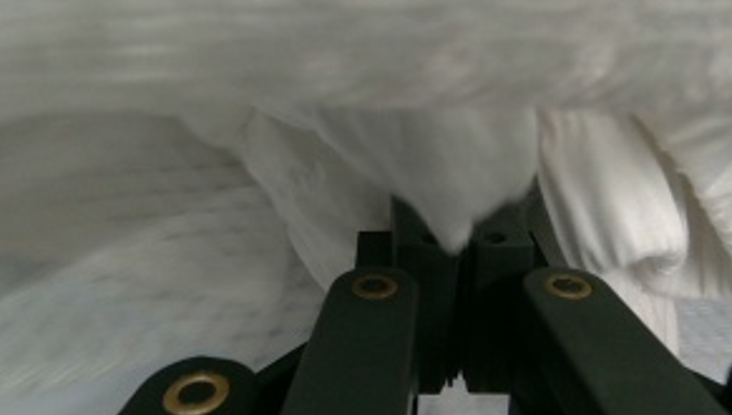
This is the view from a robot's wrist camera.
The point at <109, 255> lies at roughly 11.5 cm from the camera.
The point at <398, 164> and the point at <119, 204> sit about 5.9 cm from each other.
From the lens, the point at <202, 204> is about 11.9 cm away.
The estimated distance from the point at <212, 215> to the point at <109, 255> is 2.2 cm.
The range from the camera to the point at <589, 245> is 10.0 cm.
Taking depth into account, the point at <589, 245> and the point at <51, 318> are 10.3 cm apart.
